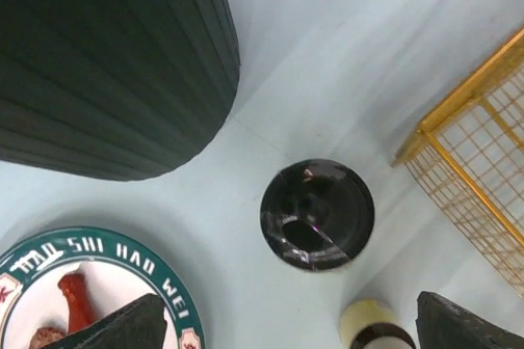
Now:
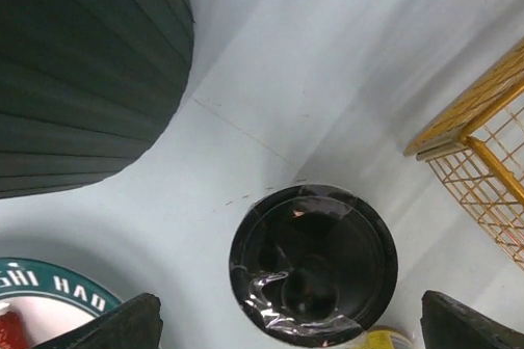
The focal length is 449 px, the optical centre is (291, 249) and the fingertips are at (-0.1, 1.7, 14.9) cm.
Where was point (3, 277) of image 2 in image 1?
[77, 243]
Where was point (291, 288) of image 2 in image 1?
[302, 225]
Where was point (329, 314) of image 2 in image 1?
[326, 245]
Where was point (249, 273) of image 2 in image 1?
[274, 216]
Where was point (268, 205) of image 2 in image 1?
[289, 171]
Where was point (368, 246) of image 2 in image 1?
[354, 200]
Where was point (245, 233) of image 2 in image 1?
[273, 190]
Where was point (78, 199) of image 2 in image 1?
[139, 189]
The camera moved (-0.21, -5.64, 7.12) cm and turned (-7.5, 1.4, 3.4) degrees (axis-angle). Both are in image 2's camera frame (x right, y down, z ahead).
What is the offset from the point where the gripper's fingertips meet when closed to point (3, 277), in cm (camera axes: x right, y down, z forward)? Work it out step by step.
Match in image 1: (77, 243)
Lens distortion: small
Without the rotation = (77, 243) rotated by (7.5, -1.4, -3.4) degrees = (60, 197)
Parallax in y = 197 - 277 = -80 px
Pixels from centre = 197 - 249 = -52 px
Depth = (focal length * move down - pixels from centre * move ahead) / parallax = (449 * (-5.64) - (-52) * 7.12) / (-80) = (-2532.36 - (-370.24)) / (-80) = -2162.12 / (-80) = 27.0 cm
Right of the camera ~ -17.5 cm
Down from the camera ~ 1.7 cm
Offset = (right, down, depth) - fingertips = (-17.5, 1.7, 27.0) - (-0.1, 1.7, 14.9) = (-17.4, 0.0, 12.1) cm
Between the fingers? no
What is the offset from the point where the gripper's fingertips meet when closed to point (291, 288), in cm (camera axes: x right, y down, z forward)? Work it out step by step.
Match in image 1: (302, 225)
Lens distortion: small
Without the rotation = (302, 225) rotated by (7.5, -1.4, -3.4) degrees = (288, 165)
Parallax in y = 165 - 288 = -123 px
Pixels from centre = 165 - 249 = -84 px
Depth = (focal length * move down - pixels from centre * move ahead) / parallax = (449 * (-5.64) - (-84) * 7.12) / (-123) = (-2532.36 - (-598.08)) / (-123) = -1934.28 / (-123) = 15.7 cm
Right of the camera = (x - centre x) * depth / focal length = (291 - 291) * 15.7 / 449 = 0.0 cm
Down from the camera = (y - centre y) * depth / focal length = (288 - 249) * 15.7 / 449 = 1.4 cm
Offset = (right, down, depth) - fingertips = (0.0, 1.4, 15.7) - (-0.1, 1.7, 14.9) = (0.1, -0.3, 0.8) cm
Between the fingers? maybe
